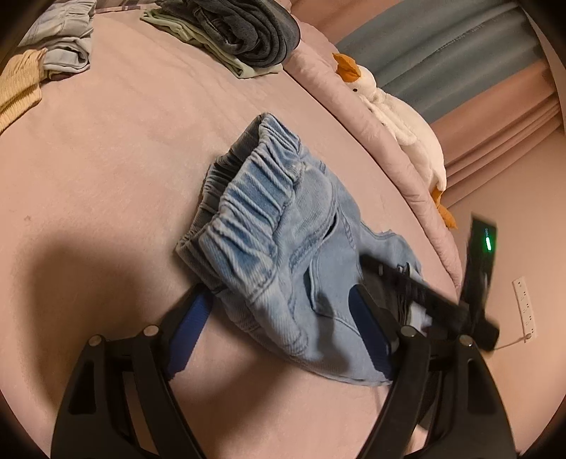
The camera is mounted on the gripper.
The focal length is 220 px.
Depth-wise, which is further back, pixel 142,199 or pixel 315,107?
Pixel 315,107 sits farther back.

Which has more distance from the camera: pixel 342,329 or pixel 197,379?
My answer is pixel 342,329.

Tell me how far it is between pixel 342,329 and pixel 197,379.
Approximately 9.5 cm.

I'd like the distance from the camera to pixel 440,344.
Its depth is about 6.3 cm.

